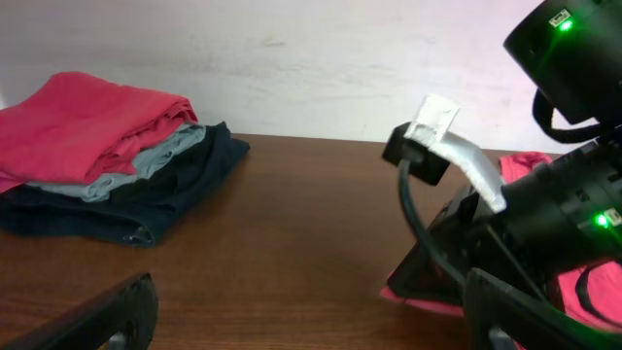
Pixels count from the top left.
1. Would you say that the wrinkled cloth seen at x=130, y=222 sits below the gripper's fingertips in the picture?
No.
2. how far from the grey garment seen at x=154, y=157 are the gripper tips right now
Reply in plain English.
The distance separating the grey garment seen at x=154, y=157 from the fingertips is 36.9 centimeters.
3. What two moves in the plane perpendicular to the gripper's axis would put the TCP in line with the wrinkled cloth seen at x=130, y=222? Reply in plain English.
The in-plane displacement from the gripper axis to the wrinkled cloth seen at x=130, y=222 amounts to 19.6 centimeters left and 12.1 centimeters down.
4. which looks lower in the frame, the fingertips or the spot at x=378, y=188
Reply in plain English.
In the frame, the fingertips appear lower than the spot at x=378, y=188.
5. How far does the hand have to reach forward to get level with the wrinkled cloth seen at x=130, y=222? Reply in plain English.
The along-axis distance from the fingertips to the wrinkled cloth seen at x=130, y=222 works out to 21.0 centimeters.
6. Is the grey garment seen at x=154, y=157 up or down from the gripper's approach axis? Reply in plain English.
In the end effector's frame, pointing straight at the grey garment seen at x=154, y=157 requires the gripper to move down.
